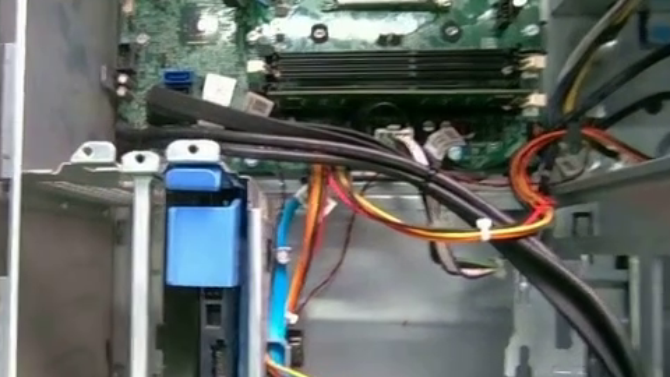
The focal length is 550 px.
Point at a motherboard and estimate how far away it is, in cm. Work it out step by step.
Position in the image: (369, 10)
Edge pixels: (122, 30), (543, 30)
Size in the image = 543 - 122 = 421 px
True size ≈ 24.4 cm
Depth = focal length · true size / size in the image = 550 · 24.4 / 421 = 31.9 cm
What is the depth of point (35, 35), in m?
0.239
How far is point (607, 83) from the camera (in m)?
0.289
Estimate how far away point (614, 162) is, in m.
0.295
